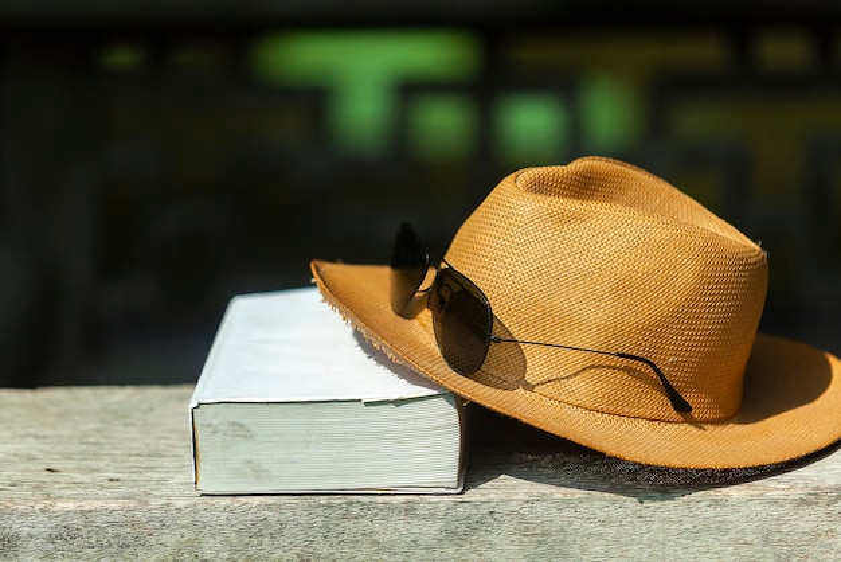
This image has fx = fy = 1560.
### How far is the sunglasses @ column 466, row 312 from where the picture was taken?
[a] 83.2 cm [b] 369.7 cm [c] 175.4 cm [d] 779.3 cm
a

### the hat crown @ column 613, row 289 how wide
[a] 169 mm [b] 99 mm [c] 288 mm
a

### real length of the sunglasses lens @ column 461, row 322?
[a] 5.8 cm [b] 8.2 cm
a

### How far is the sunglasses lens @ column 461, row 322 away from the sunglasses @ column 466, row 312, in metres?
0.006 m

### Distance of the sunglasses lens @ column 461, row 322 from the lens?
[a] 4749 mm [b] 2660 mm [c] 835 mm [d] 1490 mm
c

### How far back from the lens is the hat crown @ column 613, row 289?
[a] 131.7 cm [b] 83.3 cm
b

